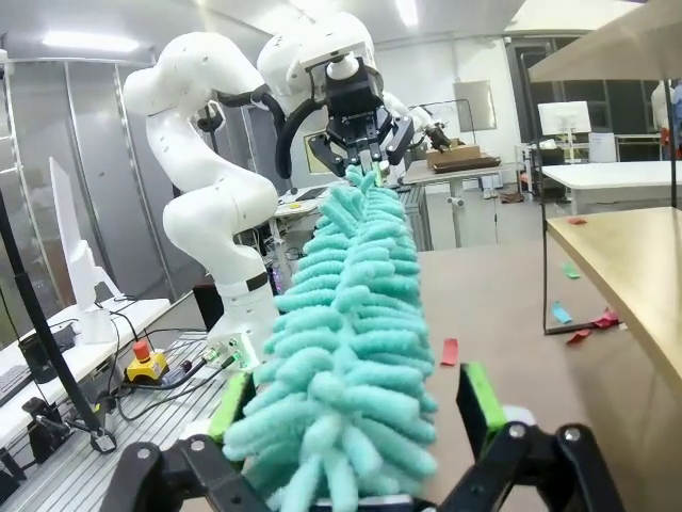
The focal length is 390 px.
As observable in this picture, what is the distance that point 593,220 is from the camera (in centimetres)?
38.7

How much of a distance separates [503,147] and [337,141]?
6163 millimetres

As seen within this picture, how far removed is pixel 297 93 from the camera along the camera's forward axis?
1.711 feet

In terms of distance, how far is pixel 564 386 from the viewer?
36.9 cm

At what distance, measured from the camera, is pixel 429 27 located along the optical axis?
190.87 inches

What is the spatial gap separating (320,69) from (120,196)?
160.60 inches

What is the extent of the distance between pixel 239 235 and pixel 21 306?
9.243 feet

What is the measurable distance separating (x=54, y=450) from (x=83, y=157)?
3619 millimetres

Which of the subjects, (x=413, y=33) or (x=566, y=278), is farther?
(x=413, y=33)

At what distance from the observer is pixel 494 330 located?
0.516 meters

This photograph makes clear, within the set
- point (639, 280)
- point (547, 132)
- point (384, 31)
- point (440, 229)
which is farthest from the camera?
point (384, 31)

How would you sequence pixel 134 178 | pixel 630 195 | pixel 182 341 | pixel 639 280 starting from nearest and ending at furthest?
pixel 639 280
pixel 182 341
pixel 630 195
pixel 134 178

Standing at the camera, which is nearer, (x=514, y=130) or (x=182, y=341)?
(x=182, y=341)

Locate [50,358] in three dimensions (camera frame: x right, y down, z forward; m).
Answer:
(-0.432, 0.136, 0.442)

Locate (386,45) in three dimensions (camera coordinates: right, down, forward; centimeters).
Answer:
(69.7, -344.2, 524.3)

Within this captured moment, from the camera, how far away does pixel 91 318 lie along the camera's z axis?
82.6 cm

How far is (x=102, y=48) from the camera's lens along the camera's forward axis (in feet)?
10.250

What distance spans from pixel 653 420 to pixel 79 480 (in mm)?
865

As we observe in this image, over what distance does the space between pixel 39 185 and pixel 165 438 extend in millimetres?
3321

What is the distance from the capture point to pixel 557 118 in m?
4.416

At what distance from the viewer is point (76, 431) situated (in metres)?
0.648

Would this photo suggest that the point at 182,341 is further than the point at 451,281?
Yes

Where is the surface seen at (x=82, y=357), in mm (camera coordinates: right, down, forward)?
(-621, 216, 756)
